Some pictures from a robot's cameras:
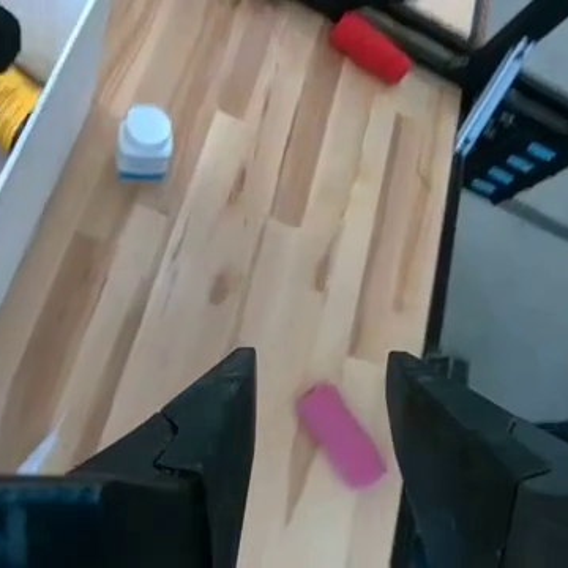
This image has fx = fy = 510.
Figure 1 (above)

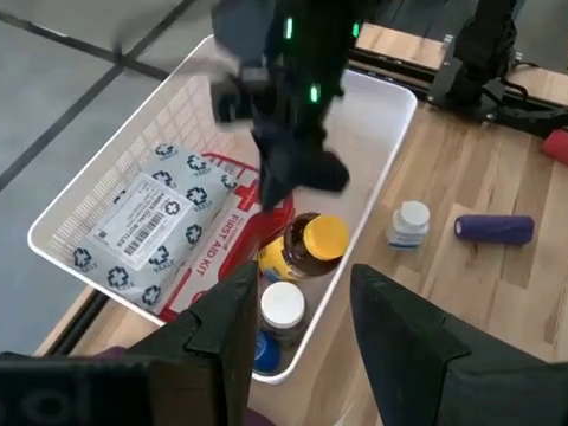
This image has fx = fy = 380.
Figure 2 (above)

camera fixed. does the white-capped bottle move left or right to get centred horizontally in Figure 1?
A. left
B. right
B.
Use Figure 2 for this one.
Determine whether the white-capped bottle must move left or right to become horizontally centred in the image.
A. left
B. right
A.
